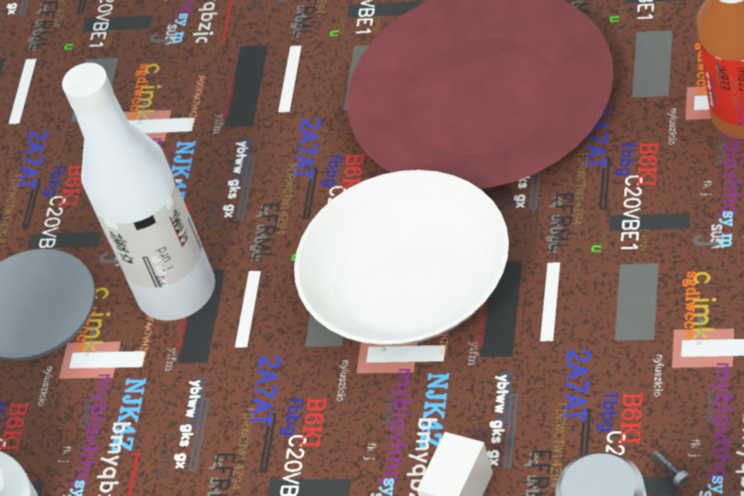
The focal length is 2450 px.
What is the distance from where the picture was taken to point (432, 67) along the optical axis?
1.877 meters

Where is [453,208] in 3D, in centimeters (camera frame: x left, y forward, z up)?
(-5.9, 176.8, 2.9)

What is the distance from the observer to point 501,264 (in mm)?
1706

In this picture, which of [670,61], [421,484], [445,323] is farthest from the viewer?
[670,61]

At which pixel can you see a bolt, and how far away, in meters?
(672,470), 1.609 meters

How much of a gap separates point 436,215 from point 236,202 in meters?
0.162

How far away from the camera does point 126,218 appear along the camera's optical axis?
1.689 meters

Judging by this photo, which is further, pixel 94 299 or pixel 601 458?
pixel 94 299

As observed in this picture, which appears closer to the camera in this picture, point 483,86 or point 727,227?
point 727,227

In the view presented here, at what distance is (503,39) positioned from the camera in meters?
1.880

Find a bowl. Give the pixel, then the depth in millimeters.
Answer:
[401,257], 1769 millimeters

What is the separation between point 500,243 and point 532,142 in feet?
0.372

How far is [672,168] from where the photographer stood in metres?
1.775

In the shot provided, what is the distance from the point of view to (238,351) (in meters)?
1.752

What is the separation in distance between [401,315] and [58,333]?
256 millimetres

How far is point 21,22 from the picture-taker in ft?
6.581

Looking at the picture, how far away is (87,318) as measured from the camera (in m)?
1.798

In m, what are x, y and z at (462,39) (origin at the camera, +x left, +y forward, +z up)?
(-0.070, 1.888, 0.161)

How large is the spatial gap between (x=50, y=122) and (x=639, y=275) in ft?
1.647
